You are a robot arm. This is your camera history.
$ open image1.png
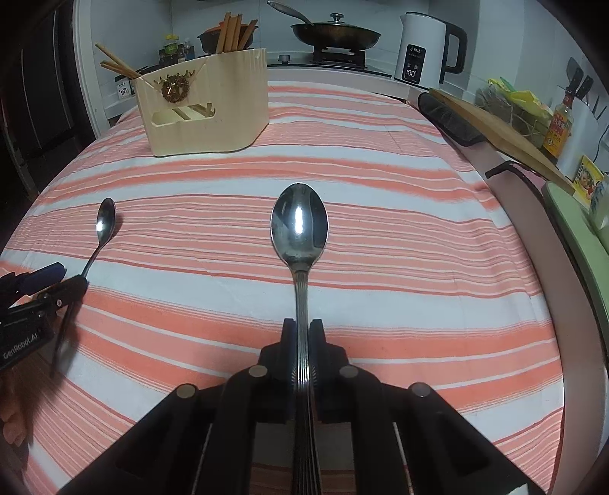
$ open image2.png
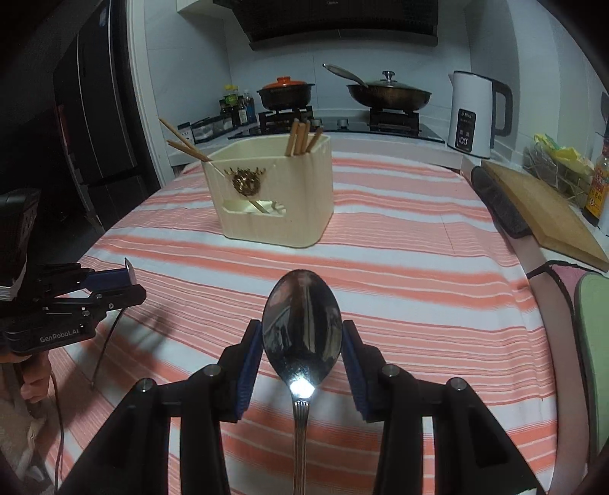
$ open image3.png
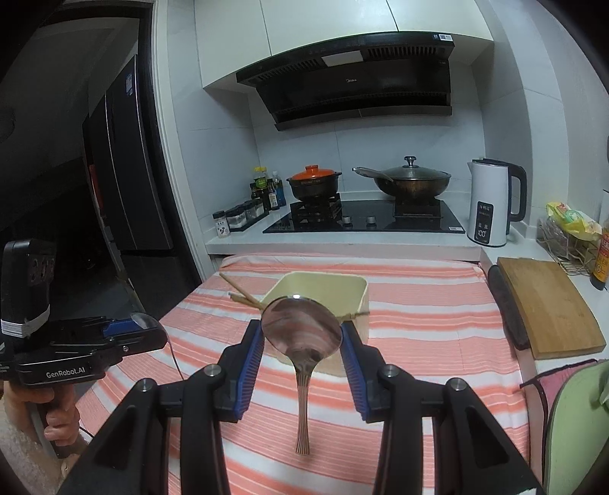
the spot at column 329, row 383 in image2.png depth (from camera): 17.6 cm
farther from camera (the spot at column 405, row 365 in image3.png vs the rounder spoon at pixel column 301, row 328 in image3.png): The spot at column 405, row 365 in image3.png
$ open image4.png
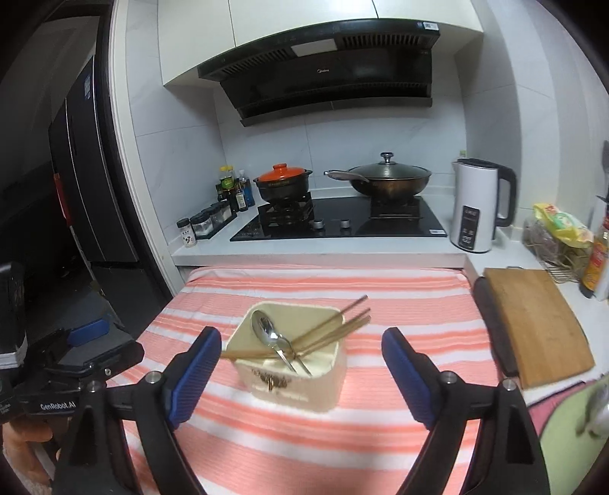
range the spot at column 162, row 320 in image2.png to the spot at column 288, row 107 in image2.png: 89.2 cm
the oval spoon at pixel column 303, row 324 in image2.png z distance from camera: 10.1 cm
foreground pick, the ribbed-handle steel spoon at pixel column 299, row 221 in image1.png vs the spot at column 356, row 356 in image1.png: The spot at column 356, row 356 in image1.png
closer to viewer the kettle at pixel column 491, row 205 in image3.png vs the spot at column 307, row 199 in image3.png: The kettle at pixel column 491, row 205 in image3.png
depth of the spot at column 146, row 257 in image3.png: 115.9 cm
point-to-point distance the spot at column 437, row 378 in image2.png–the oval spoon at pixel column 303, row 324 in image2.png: 15.1 cm
